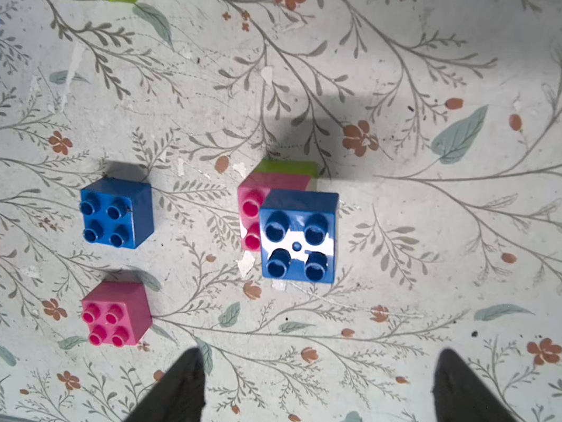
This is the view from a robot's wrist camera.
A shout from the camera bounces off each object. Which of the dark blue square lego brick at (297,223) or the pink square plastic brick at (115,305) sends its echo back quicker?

The dark blue square lego brick.

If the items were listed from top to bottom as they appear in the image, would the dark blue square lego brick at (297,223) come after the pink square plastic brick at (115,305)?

No.

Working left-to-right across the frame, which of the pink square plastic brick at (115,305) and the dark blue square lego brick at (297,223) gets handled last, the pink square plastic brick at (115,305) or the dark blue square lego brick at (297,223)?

The dark blue square lego brick.

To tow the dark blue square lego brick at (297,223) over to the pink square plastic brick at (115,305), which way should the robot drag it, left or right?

Left.

